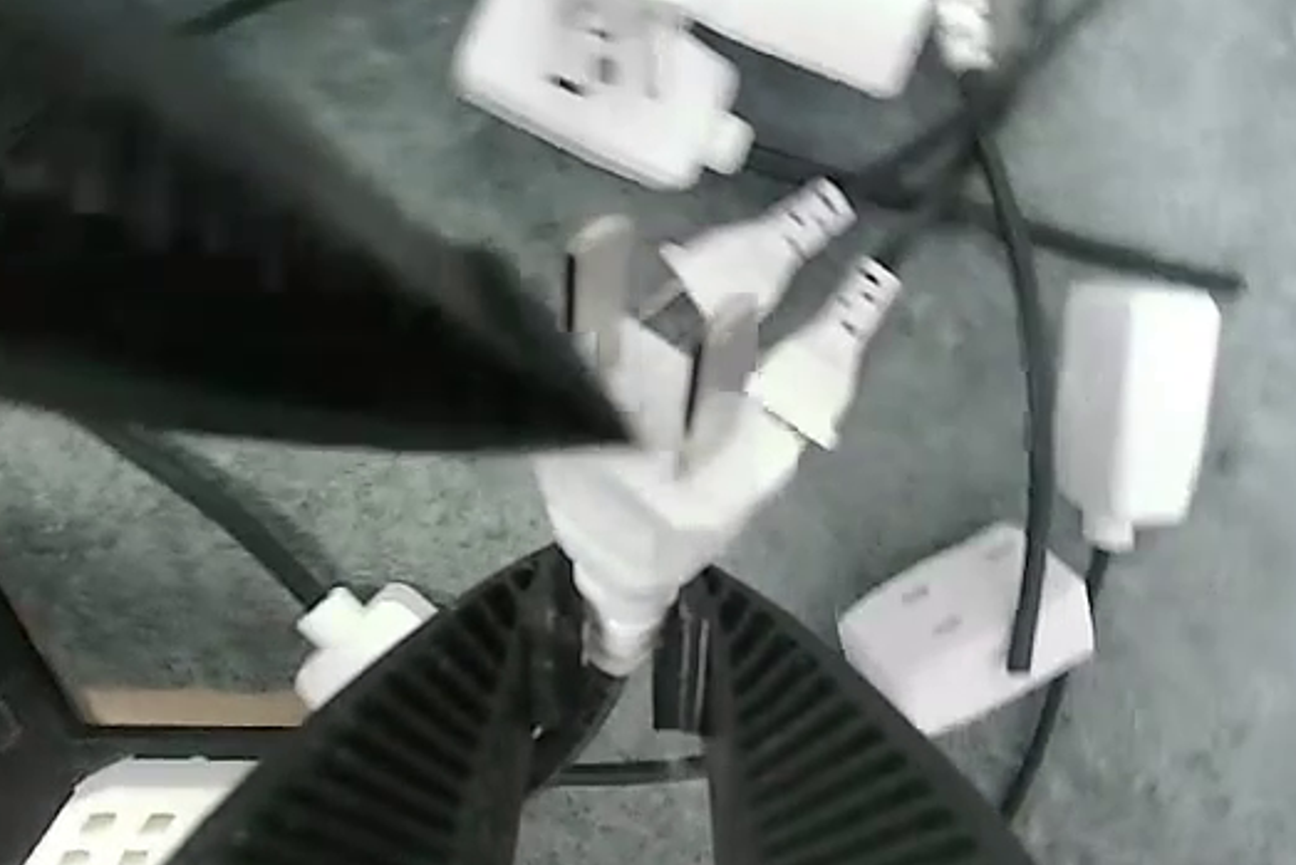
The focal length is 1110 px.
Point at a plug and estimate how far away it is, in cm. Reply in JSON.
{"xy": [1138, 355], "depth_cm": 23.3}
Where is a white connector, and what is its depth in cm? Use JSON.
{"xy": [754, 256], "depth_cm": 23.3}
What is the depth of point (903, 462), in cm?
25.4
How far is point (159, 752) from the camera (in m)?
0.235
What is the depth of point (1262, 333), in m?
0.263
